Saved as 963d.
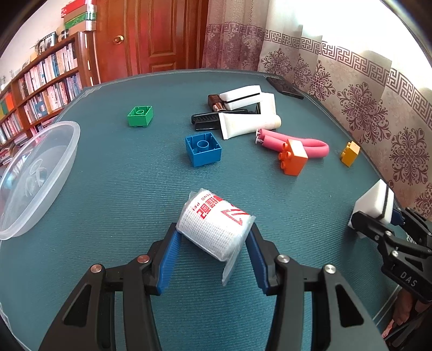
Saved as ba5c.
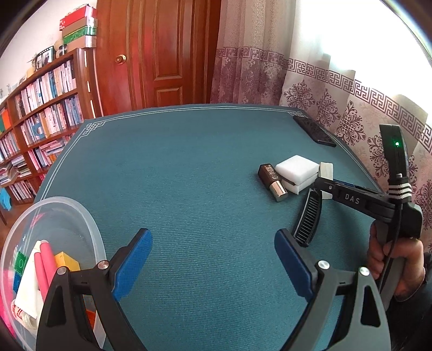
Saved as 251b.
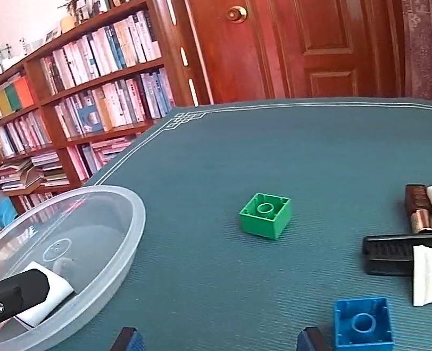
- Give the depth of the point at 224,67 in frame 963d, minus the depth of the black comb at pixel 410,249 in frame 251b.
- 15.3 inches
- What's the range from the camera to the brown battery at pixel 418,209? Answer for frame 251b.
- 8.6 inches
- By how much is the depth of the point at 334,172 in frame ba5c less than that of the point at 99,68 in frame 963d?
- 20.1 inches
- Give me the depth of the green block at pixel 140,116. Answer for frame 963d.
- 8.3 inches
